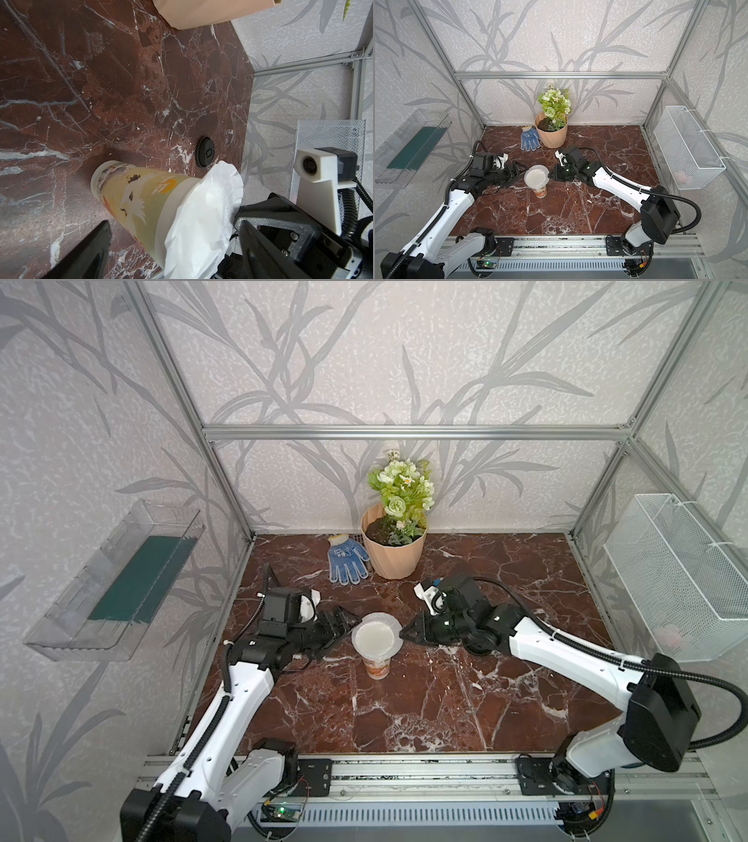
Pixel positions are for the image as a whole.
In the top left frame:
**Question:** Sideways, where's the small black round lid near (205, 151) compared to the fingertips? Give it in cm. Use a full sentence.
**Answer:** The left-right offset of the small black round lid near (205, 151) with respect to the end effector is 8.6 cm to the right.

**Question:** In gripper-forward terms, how far away is the small black round lid near (205, 151) from the tips? Give it in cm. Use a full sentence.
**Answer:** For the fingertips to be even with the small black round lid near (205, 151), the arm must advance 31.3 cm.

